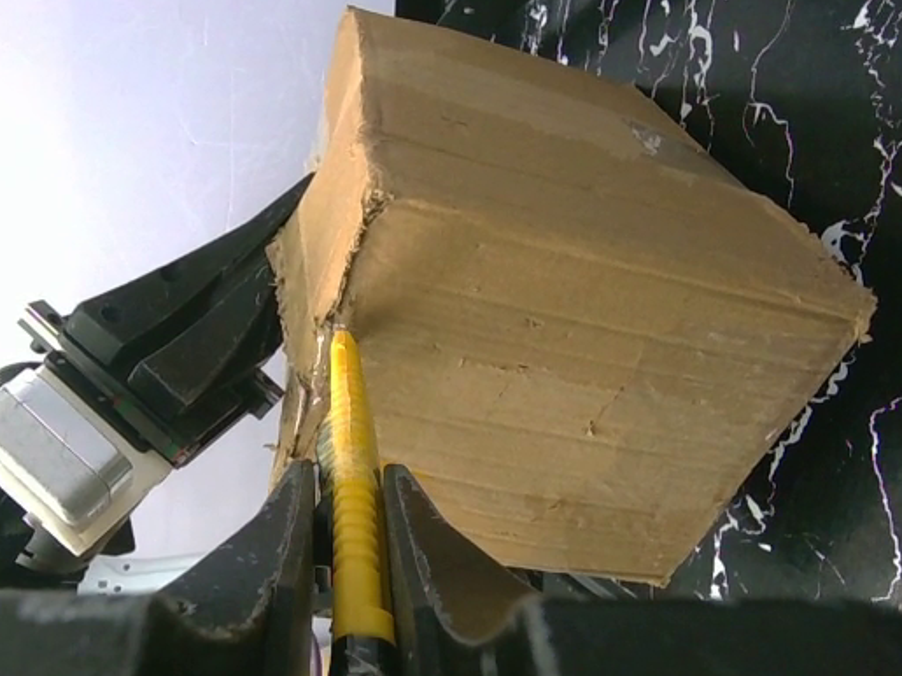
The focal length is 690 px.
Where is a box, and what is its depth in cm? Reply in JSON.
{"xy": [594, 324], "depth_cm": 21.6}
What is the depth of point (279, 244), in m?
0.278
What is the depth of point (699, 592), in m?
0.334
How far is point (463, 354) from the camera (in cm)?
22.2
